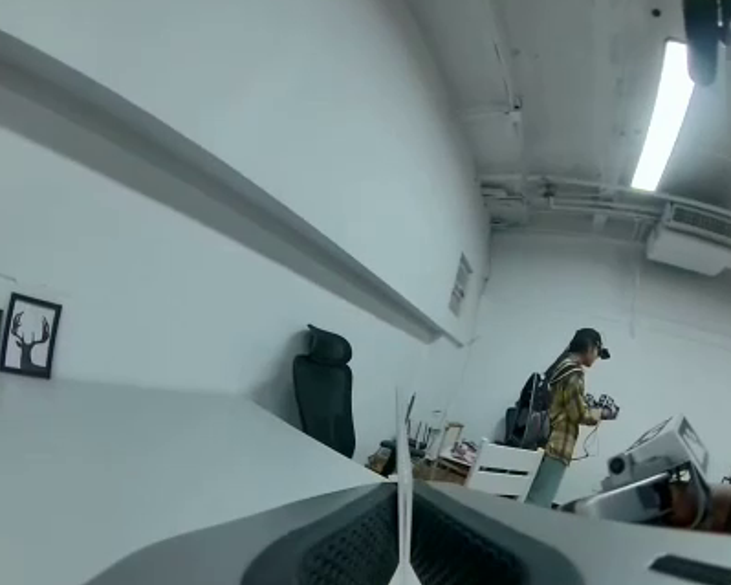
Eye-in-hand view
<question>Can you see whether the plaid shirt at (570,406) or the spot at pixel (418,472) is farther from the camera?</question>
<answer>the spot at pixel (418,472)</answer>
